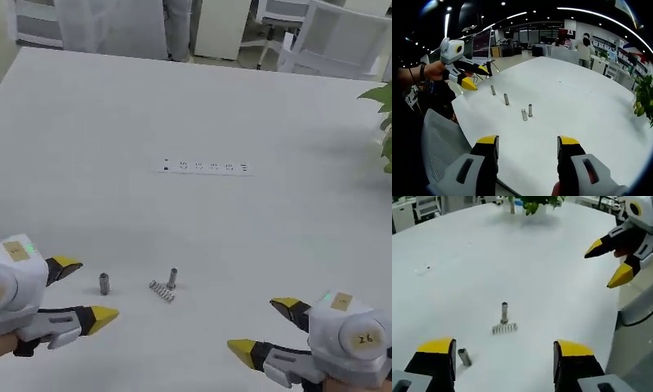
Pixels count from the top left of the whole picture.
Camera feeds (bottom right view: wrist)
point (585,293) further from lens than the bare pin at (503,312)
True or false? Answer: True
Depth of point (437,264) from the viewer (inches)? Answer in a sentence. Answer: Point (437,264) sits 18.6 in from the camera.
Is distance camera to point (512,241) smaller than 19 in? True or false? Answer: False
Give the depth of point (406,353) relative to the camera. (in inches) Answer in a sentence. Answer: In this image, the depth of point (406,353) is roughly 9.3 in.
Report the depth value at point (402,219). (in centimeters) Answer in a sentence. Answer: Point (402,219) appears at a camera distance of 182.4 cm.
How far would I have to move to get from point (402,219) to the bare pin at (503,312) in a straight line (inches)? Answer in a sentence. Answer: Going straight from point (402,219) to the bare pin at (503,312) covers 111.3 in.
